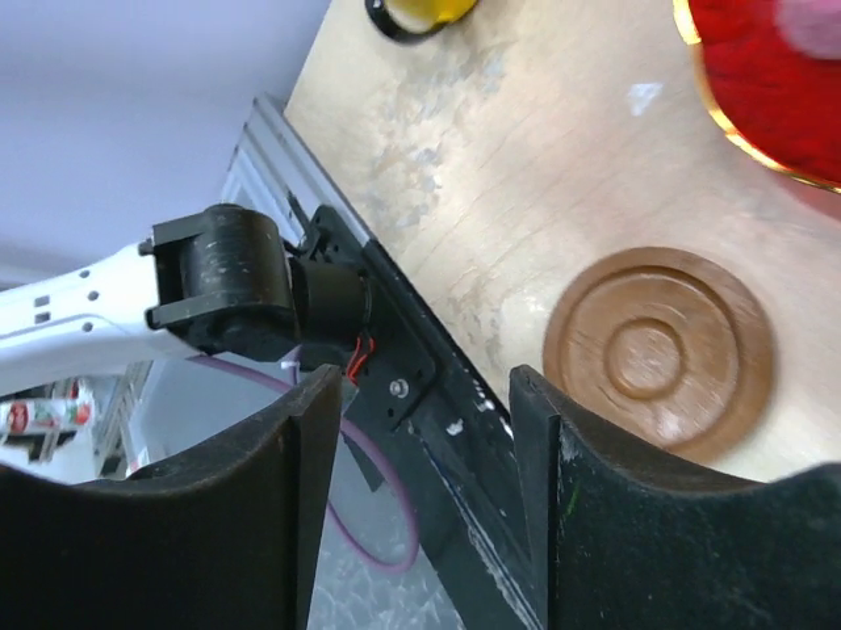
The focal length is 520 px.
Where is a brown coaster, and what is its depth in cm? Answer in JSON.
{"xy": [659, 341], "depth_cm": 24.9}
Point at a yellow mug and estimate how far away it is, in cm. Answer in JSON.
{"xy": [408, 20], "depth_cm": 34.1}
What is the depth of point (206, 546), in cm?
6.0
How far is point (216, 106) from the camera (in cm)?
54.3
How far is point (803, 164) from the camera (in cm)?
18.6
